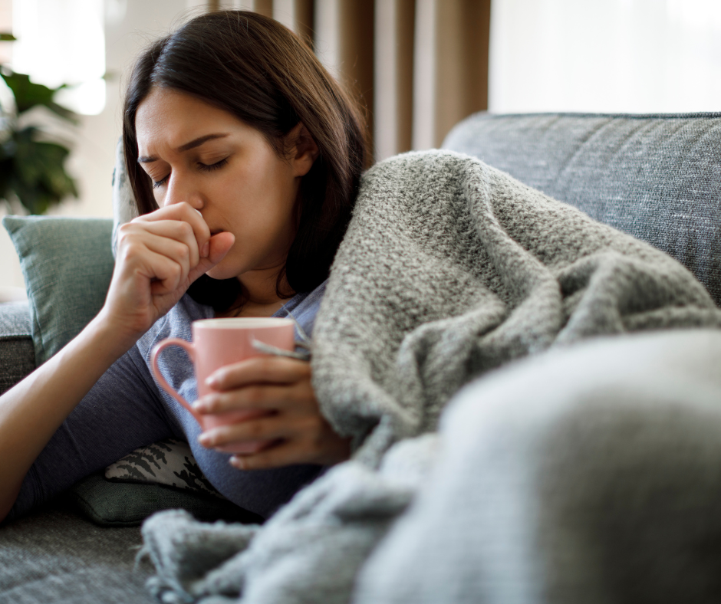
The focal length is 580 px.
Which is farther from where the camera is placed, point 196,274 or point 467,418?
point 196,274

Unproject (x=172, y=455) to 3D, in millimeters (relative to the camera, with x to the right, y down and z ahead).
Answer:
(-262, 214, 807)

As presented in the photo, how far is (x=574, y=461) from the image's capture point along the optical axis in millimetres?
303

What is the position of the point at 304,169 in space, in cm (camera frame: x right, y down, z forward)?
(-8, -20, 87)

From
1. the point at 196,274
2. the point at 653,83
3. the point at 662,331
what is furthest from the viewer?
the point at 653,83

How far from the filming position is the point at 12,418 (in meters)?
0.70

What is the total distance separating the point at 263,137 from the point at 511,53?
1200 mm

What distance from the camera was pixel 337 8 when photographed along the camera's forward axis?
6.30 ft

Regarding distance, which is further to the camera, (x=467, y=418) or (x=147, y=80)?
(x=147, y=80)

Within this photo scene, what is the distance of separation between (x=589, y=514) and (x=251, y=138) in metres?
0.64

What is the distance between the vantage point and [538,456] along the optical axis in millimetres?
305

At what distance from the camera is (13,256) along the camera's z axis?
114 inches

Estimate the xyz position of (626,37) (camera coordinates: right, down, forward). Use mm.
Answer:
(677, -675, 1480)

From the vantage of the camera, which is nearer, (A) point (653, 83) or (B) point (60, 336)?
(B) point (60, 336)

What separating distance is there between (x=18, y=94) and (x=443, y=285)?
100 inches

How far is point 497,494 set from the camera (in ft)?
1.00

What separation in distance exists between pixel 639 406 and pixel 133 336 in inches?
22.8

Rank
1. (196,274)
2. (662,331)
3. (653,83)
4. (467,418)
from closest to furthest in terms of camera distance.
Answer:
1. (467,418)
2. (662,331)
3. (196,274)
4. (653,83)

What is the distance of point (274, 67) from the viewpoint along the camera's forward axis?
0.82 metres

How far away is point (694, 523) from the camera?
31cm

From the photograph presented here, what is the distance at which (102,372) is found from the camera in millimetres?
724

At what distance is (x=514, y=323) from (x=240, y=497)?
1.24ft

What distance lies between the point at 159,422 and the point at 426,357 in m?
0.48
